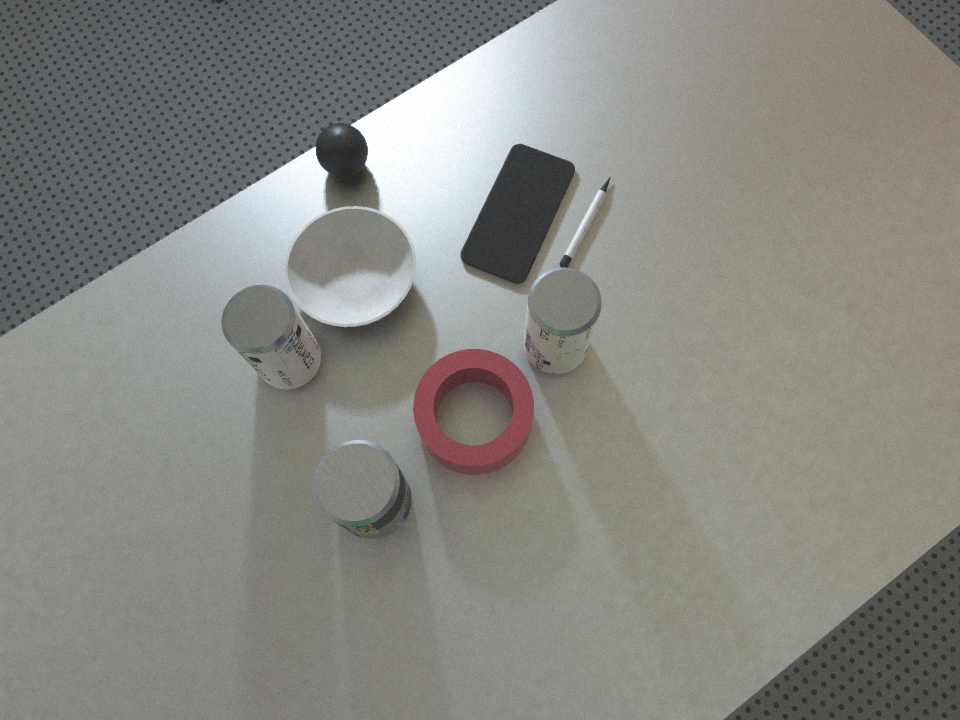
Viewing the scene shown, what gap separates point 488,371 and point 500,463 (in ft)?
0.29

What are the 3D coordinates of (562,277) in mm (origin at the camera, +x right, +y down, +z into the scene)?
(74, -74, 723)

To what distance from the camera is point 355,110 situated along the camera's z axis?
1969 mm

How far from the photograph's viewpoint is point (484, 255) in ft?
2.81

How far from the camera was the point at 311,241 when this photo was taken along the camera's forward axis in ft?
2.79

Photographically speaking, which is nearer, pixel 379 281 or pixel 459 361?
pixel 459 361

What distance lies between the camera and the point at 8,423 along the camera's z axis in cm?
81.8

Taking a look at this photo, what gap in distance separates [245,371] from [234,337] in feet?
0.41

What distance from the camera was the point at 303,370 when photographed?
2.593 feet

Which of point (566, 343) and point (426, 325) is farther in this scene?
point (426, 325)

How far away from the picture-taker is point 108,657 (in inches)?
29.37

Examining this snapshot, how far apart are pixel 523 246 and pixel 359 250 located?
0.18 meters

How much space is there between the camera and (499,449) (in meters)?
0.75

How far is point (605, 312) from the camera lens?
0.84 m

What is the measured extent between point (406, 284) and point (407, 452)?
0.17m

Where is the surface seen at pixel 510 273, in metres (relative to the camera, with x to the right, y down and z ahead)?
(0.032, -0.091, 0.850)
